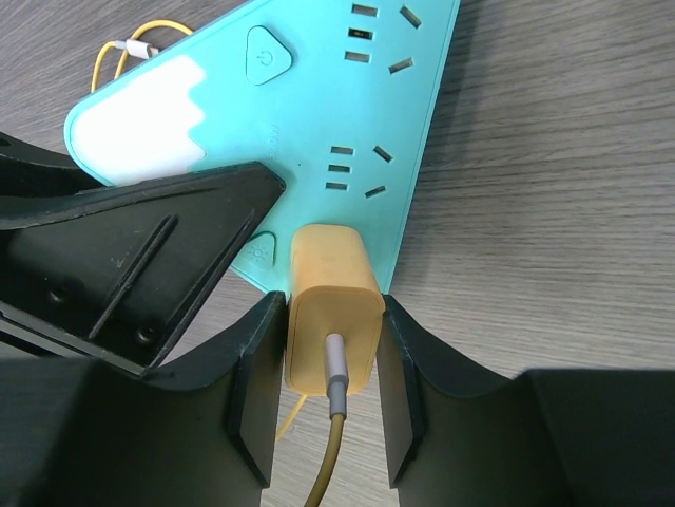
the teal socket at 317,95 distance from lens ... 5 in
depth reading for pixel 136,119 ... 5 in
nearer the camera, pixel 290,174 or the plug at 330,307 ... the plug at 330,307
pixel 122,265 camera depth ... 5 in
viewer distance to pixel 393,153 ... 6 in
